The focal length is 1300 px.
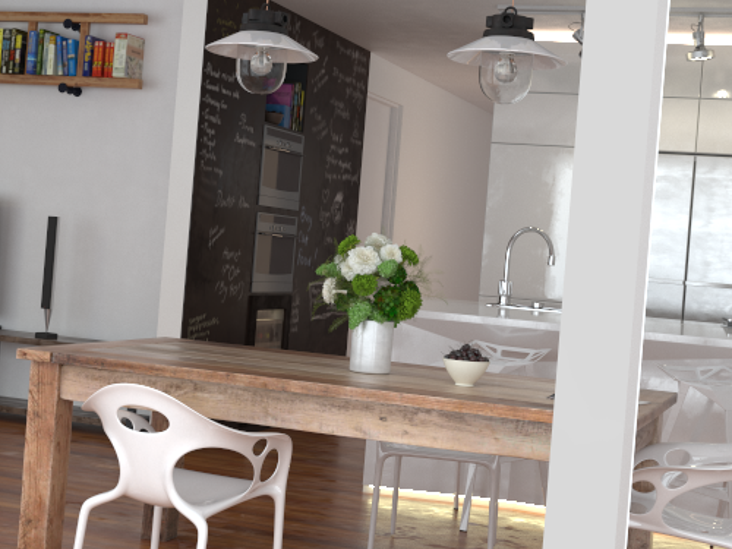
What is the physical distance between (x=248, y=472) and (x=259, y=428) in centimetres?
140

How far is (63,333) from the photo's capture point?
24.9 feet

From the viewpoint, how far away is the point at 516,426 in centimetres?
354

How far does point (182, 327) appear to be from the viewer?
22.1 feet

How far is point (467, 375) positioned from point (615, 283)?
2.37 m

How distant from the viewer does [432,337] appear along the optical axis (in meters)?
5.89

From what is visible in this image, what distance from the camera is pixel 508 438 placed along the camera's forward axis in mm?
3551

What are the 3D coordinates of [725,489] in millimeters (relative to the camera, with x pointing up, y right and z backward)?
(-840, 1404, -5070)

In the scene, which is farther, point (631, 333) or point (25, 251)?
point (25, 251)

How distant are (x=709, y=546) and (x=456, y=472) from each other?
3.68 feet

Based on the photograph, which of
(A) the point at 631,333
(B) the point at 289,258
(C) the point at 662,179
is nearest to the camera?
(A) the point at 631,333

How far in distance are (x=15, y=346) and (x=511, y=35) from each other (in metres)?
4.67

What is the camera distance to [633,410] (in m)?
1.62

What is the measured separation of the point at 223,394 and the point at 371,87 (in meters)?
5.53

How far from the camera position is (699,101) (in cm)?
733

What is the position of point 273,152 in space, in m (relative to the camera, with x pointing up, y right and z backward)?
(0.71, -0.54, -7.59)

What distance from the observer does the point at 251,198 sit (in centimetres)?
737

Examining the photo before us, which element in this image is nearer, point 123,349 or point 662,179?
point 123,349

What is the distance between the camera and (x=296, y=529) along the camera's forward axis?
16.9ft

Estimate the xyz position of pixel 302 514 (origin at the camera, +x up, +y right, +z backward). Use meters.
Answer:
(-1.00, -0.27, -5.45)

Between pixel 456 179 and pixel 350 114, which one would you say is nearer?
pixel 350 114

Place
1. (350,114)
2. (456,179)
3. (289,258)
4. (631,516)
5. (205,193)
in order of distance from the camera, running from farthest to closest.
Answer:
(456,179), (350,114), (289,258), (205,193), (631,516)

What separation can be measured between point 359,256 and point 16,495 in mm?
2170
